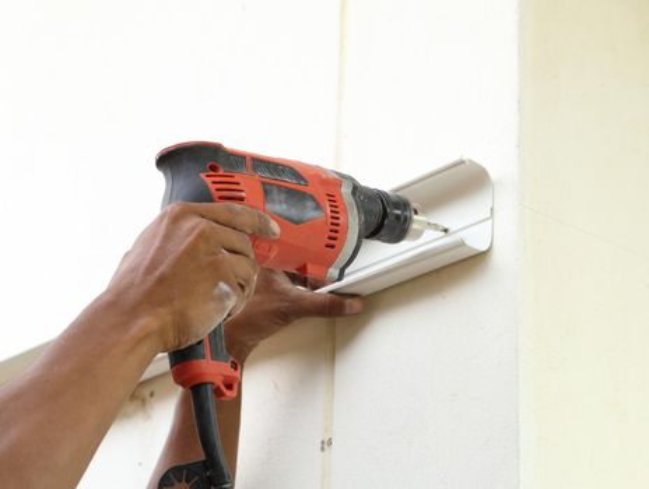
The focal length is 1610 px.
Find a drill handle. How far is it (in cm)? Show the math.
Pixel: (207, 365)
Opposite edges: (171, 352), (239, 379)
Apparent span = sqrt((239 - 171)^2 + (379 - 352)^2) = 73 px
True span ≈ 6.4 cm
Distance from the camera = focal length * true span / apparent span = 1610 * 6.4 / 73 = 141.2 cm
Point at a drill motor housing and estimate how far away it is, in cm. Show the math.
Pixel: (293, 201)
Opposite edges: (155, 159), (399, 241)
Apparent span = sqrt((399 - 155)^2 + (241 - 159)^2) = 257 px
True span ≈ 23.6 cm
Distance from the camera = focal length * true span / apparent span = 1610 * 23.6 / 257 = 147.8 cm
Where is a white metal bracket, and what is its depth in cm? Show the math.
Pixel: (432, 249)
Opposite edges: (318, 291), (490, 179)
Apparent span = sqrt((490 - 318)^2 + (291 - 179)^2) = 205 px
True span ≈ 19.4 cm
Distance from the camera = focal length * true span / apparent span = 1610 * 19.4 / 205 = 152.4 cm
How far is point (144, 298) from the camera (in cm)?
136.2
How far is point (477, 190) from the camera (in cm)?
151.2
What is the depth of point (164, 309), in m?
1.367
